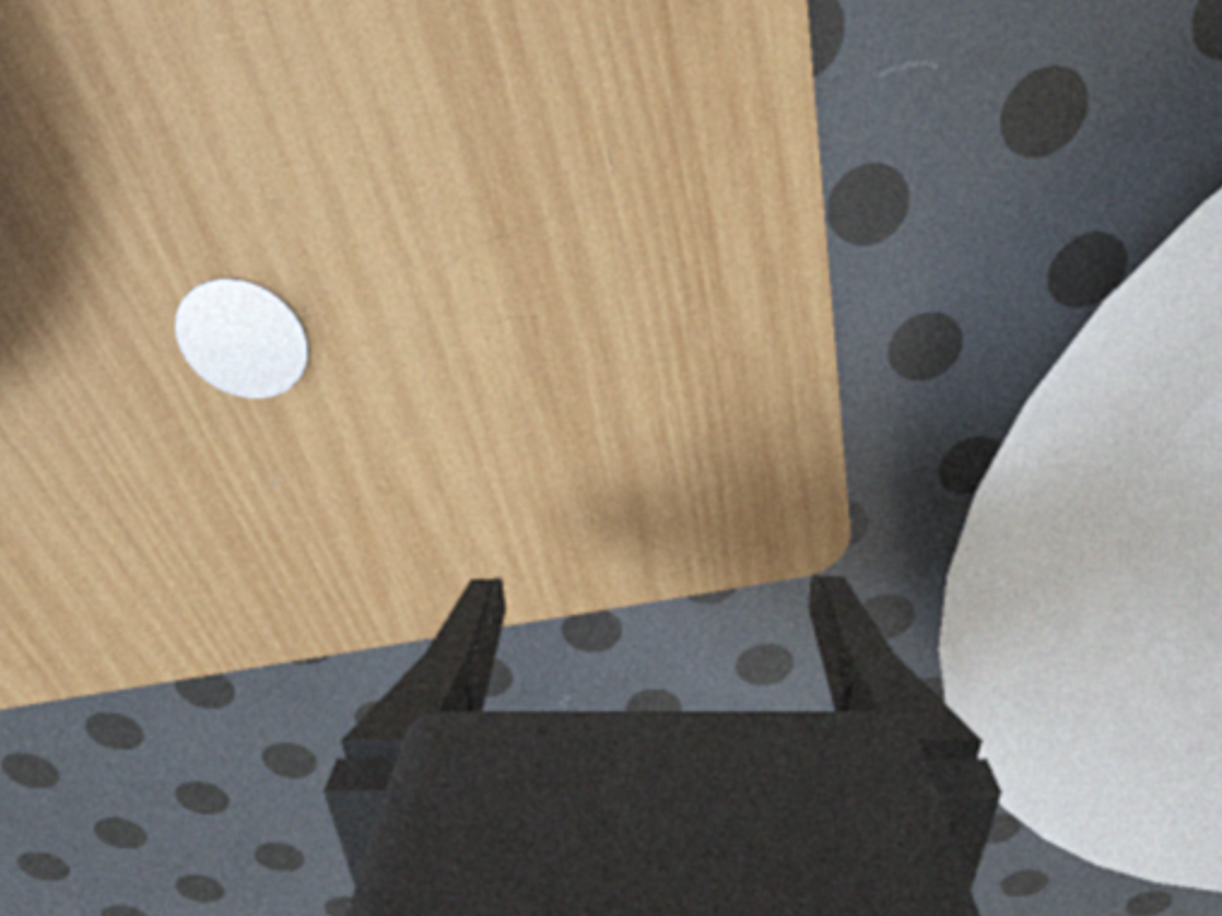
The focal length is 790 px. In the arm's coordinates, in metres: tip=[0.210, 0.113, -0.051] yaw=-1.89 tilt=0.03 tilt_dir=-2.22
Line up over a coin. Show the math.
Coin: at (242, 338)
Going straight down, the gripper lands at: (651, 505)
Gap right in the picture ≈ -0.080 m
Gap up in the picture ≈ 0.043 m
Picture right, in the arm's axes = (cos(yaw), sin(yaw)) = (cos(-1.89), sin(-1.89)) = (-0.314, -0.949)
Picture up, in the arm's axes = (-sin(yaw), cos(yaw)) = (0.949, -0.314)
Move = gap right × picture right + gap up × picture up = -0.080 × (-0.314, -0.949) + 0.043 × (0.949, -0.314) = (0.066, 0.062) m
Target = tip + move = (0.210, 0.113) + (0.066, 0.062) = (0.276, 0.175) m
Length of the move = √(0.066² + 0.062²) = 0.091 m
Lined up to begin with (within 0.02 m)? 0.091 ≥ 0.02, so no
